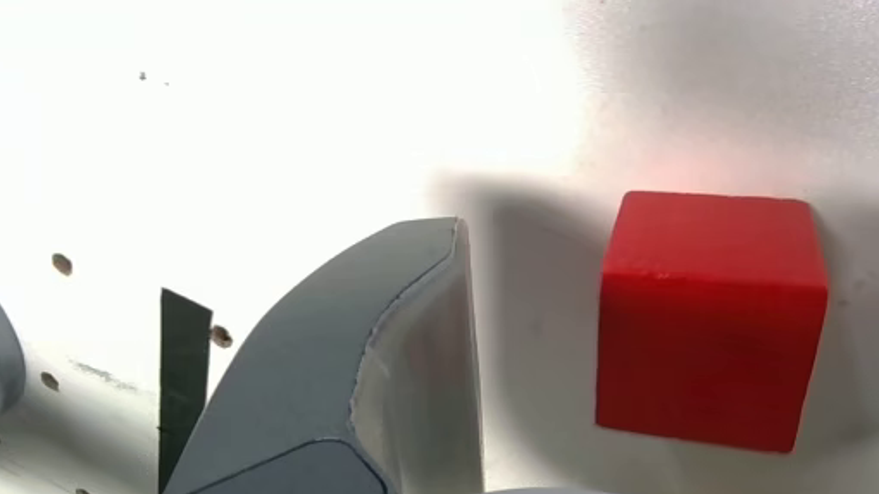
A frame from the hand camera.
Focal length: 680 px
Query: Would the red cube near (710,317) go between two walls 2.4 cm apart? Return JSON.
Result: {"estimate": false}
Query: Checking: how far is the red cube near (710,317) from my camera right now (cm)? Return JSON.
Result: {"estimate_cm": 12.3}
